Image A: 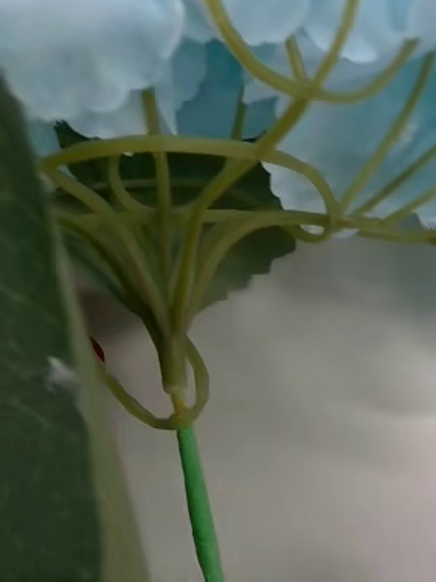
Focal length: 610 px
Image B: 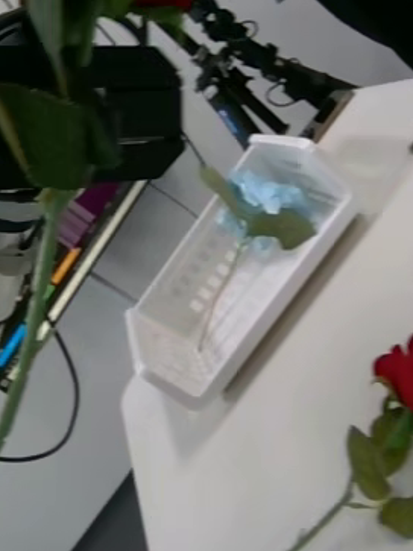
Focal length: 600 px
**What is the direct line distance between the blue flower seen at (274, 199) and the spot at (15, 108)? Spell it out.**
sixty-five centimetres

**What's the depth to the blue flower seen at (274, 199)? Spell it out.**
eighty-three centimetres

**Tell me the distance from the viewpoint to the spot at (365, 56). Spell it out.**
two hundred fifty-eight centimetres

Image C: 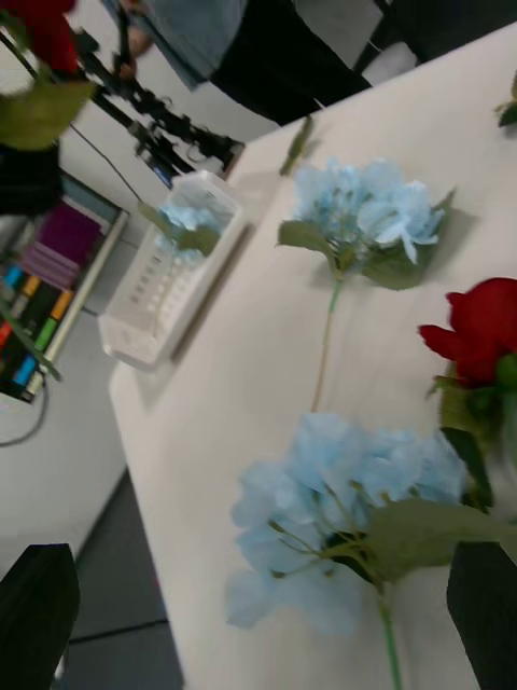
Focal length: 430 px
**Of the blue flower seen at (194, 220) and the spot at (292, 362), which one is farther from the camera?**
the blue flower seen at (194, 220)

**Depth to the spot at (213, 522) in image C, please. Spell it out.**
forty-seven centimetres

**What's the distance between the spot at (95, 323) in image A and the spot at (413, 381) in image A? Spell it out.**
seven centimetres

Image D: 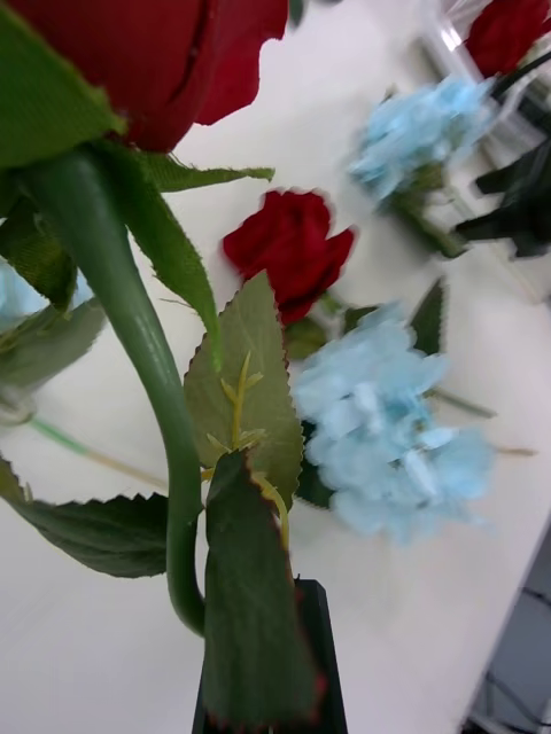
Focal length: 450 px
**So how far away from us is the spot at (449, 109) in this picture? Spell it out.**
thirty-nine centimetres

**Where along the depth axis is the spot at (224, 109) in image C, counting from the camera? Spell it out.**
two hundred forty-two centimetres

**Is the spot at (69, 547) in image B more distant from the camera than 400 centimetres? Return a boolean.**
false

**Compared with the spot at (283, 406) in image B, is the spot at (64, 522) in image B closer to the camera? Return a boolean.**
false

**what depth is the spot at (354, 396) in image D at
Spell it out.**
thirty-one centimetres

